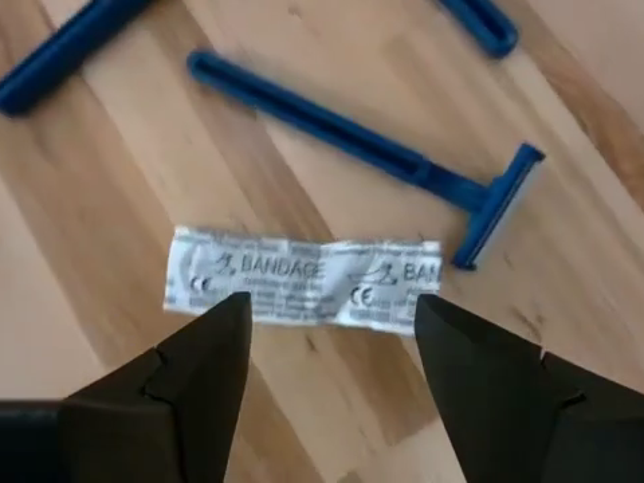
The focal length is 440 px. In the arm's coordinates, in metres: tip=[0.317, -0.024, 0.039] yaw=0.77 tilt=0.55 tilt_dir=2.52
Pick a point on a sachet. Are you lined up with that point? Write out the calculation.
Sachet: at (306, 281)
Spot straight below the gripper: (338, 322)
Offset right in the picture: about -0.010 m
Offset up in the picture: about 0.014 m
Picture right, in the arm's axes = (cos(yaw), sin(yaw)) = (cos(0.77), sin(0.77)) = (0.718, 0.696)
Picture up, in the arm's axes = (-sin(yaw), cos(yaw)) = (-0.696, 0.718)
Move = offset right * picture right + offset up * picture up = -0.010 * (0.718, 0.696) + 0.014 * (-0.696, 0.718) = (-0.017, 0.003) m
Target = tip + move = (0.317, -0.024) + (-0.017, 0.003) = (0.300, -0.021) m
Length of the move = sqrt((-0.017)^2 + 0.003^2) = 0.017 m
Lined up (within 0.02 m)? 0.017 < 0.02, so yes
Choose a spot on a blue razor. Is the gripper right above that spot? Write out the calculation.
Blue razor: at (374, 154)
Spot straight below the gripper: (338, 322)
Offset right in the picture: about 0.013 m
Offset up in the picture: about 0.053 m
Picture right, in the arm's axes = (cos(yaw), sin(yaw)) = (cos(0.77), sin(0.77)) = (0.718, 0.696)
Picture up, in the arm's axes = (-sin(yaw), cos(yaw)) = (-0.696, 0.718)
Move = offset right * picture right + offset up * picture up = 0.013 * (0.718, 0.696) + 0.053 * (-0.696, 0.718) = (-0.028, 0.047) m
Target = tip + move = (0.317, -0.024) + (-0.028, 0.047) = (0.289, 0.023) m
Length of the move = sqrt((-0.028)^2 + 0.047^2) = 0.055 m
Lined up (within 0.02 m)? 0.055 >= 0.02, so no
